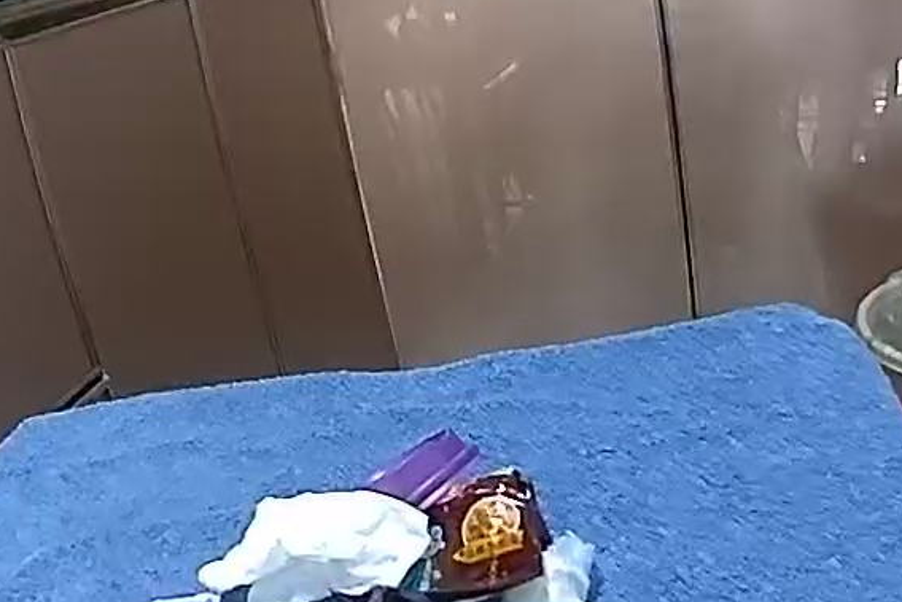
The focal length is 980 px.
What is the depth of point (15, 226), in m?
0.702
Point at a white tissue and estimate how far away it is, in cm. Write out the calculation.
Location: (344, 542)
Opposite edges: (299, 496), (325, 596)
Size in the image = √((325 - 299)² + (596 - 496)²) = 103 px
True size ≈ 4.5 cm
Distance from the camera = focal length · true size / size in the image = 980 · 4.5 / 103 = 42.8 cm
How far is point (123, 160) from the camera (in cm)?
84.3
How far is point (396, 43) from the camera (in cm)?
123.7
